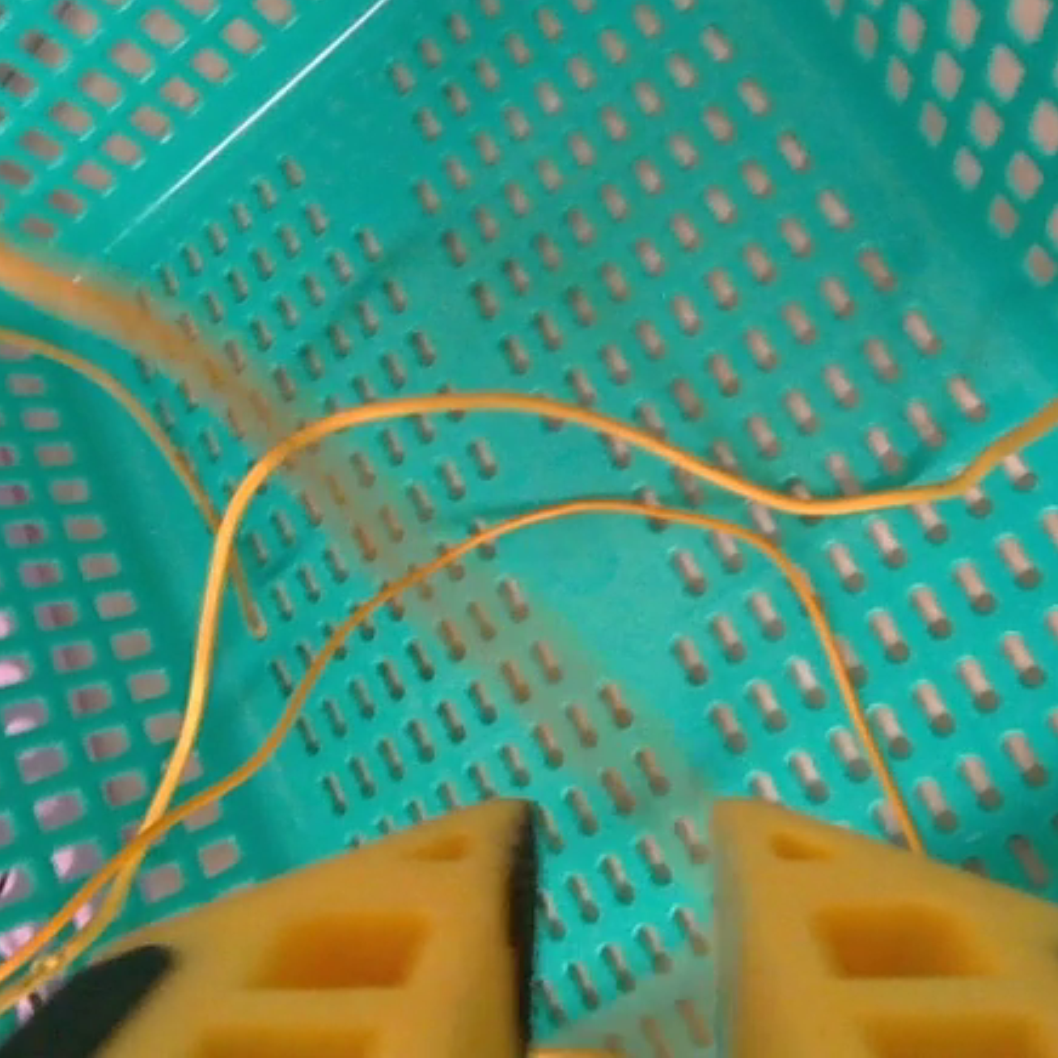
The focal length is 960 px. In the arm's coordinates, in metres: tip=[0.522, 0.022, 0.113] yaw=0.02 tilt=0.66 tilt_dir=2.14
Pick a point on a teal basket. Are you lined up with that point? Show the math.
Teal basket: at (801, 183)
Going straight down, the gripper lands at: (808, 716)
Gap right in the picture ≈ 0.002 m
Gap up in the picture ≈ 0.104 m
Picture right, in the arm's axes = (cos(yaw), sin(yaw)) = (cos(0.02), sin(0.02)) = (1.000, 0.020)
Picture up, in the arm's axes = (-sin(yaw), cos(yaw)) = (-0.020, 1.000)
Move = gap right * picture right + gap up * picture up = 0.002 * (1.000, 0.020) + 0.104 * (-0.020, 1.000) = (0.000, 0.104) m
Target = tip + move = (0.522, 0.022) + (0.000, 0.104) = (0.522, 0.126) m
Length of the move = sqrt(0.000^2 + 0.104^2) = 0.104 m
Lined up (within 0.02 m)? 0.104 >= 0.02, so no
